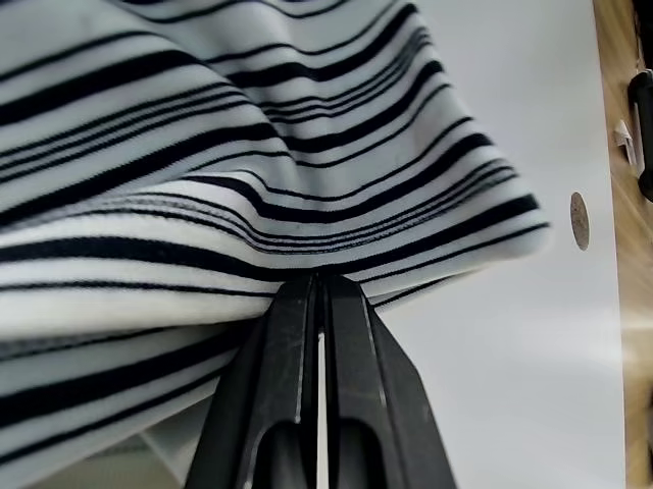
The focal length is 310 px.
the surface at (49, 70) depth estimate: 2.8 inches
the surface at (365, 147) distance from lens: 4.1 inches
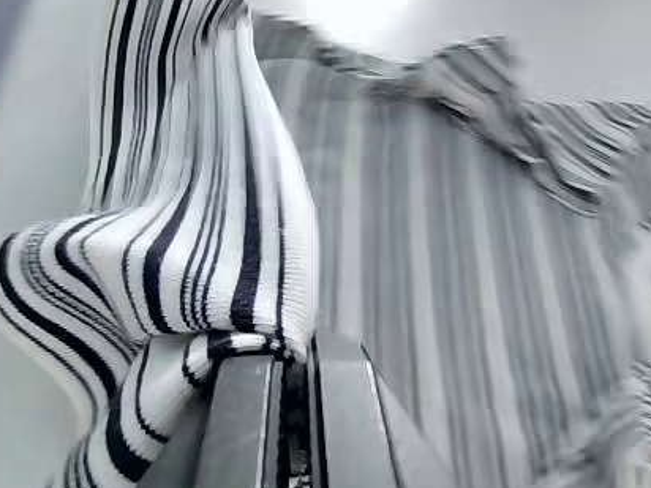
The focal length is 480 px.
the surface at (218, 414) depth estimate: 2.6 inches
the surface at (259, 270) distance from lens: 3.7 inches
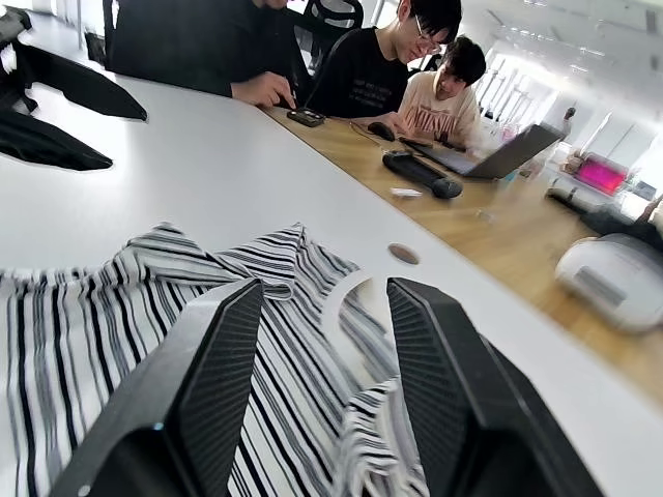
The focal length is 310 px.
the surface at (91, 86) depth estimate: 9.1 inches
the surface at (352, 379) distance from lens: 9.6 inches
